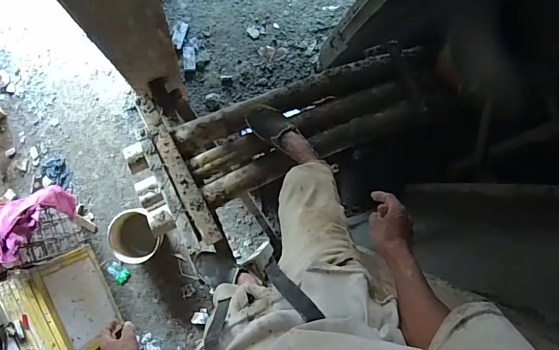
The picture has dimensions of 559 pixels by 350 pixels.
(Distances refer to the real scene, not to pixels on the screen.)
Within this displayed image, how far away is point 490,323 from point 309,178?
1.878 feet

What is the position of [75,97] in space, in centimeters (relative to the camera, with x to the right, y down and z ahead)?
(-143.3, -62.7, 270.7)

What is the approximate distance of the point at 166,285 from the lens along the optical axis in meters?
2.658

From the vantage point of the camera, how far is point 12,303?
6.371ft

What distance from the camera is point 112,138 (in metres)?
2.706

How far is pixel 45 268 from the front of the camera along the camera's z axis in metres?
2.101

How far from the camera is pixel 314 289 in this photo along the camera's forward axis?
0.514 metres

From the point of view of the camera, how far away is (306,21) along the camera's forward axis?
305.9 cm

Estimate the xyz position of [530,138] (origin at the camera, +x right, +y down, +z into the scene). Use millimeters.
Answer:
(1381, -277, 1981)

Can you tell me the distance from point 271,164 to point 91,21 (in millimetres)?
714

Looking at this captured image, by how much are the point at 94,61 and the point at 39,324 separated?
1.871m

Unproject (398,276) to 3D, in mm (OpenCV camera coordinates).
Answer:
(164, 131, 533)

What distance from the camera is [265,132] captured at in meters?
1.289

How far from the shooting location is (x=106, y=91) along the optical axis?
9.063ft

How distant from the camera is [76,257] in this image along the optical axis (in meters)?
2.420
